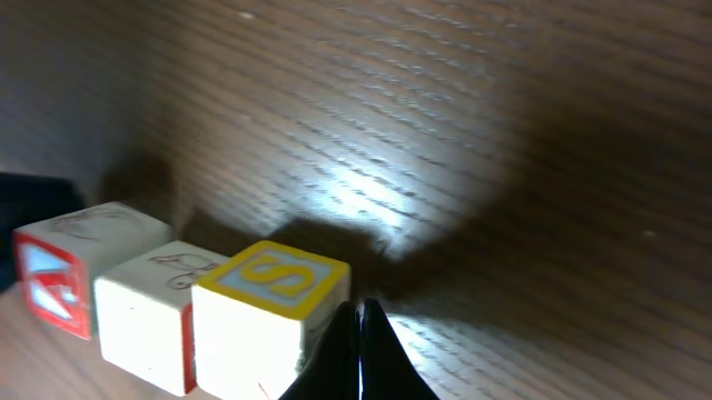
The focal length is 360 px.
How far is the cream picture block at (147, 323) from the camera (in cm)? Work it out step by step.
True size ~ 3.8 cm
Edge pixels: (135, 374), (168, 244)
Size in the image = sqrt((168 - 135)**2 + (374 - 244)**2) = 134 px
Distance = focal length * true size / size in the image = 360 * 3.8 / 134 = 10.2 cm
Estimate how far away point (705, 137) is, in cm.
6.7
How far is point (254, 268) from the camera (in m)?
0.094
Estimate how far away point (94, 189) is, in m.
0.135
